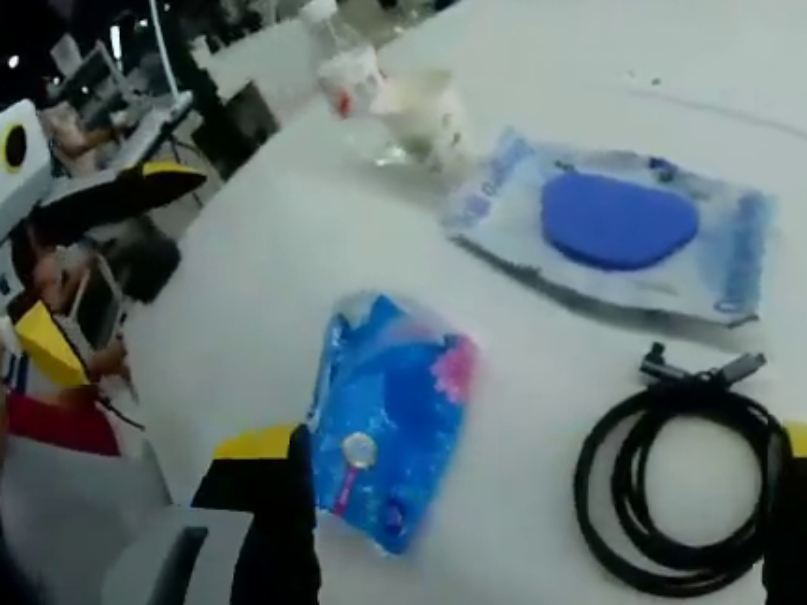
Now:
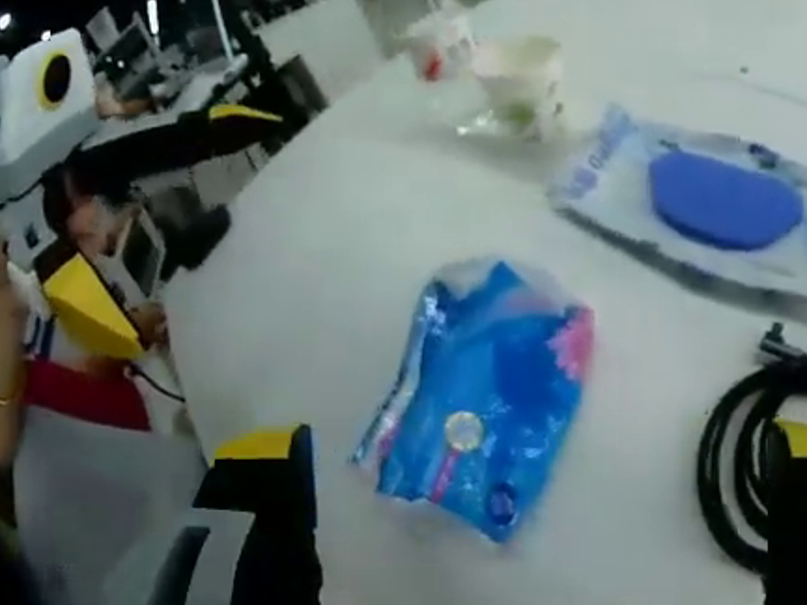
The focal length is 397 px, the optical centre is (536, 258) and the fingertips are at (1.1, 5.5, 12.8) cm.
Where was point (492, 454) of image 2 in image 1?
[384, 472]
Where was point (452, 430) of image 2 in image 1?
[349, 449]
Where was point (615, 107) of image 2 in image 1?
[510, 132]
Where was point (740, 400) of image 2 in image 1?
[619, 421]
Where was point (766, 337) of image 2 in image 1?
[646, 358]
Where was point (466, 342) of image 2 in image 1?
[358, 370]
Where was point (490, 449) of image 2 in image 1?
[383, 466]
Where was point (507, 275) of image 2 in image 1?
[388, 308]
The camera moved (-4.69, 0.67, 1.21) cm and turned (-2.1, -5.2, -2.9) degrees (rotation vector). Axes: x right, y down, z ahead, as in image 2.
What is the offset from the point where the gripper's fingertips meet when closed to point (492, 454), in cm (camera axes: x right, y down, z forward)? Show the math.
Same point in image 1: (384, 472)
Lens distortion: too large to triangulate
Estimated depth ≈ 17.4 cm
Right of the camera ≈ -2.1 cm
Down from the camera ≈ 9.5 cm
From the fingertips = (right, down, depth) − fingertips = (-2.1, 9.5, 17.4) − (1.1, 5.5, 12.8) = (-3.2, 4.0, 4.6) cm
Would closing now pinch that exact spot? no
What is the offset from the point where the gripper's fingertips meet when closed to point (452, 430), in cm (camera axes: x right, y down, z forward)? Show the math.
Same point in image 1: (349, 449)
Lens distortion: too large to triangulate
Estimated depth ≈ 17.6 cm
Right of the camera ≈ -4.1 cm
Down from the camera ≈ 8.3 cm
From the fingertips = (right, down, depth) − fingertips = (-4.1, 8.3, 17.6) − (1.1, 5.5, 12.8) = (-5.2, 2.8, 4.8) cm
Would closing now pinch that exact spot? no
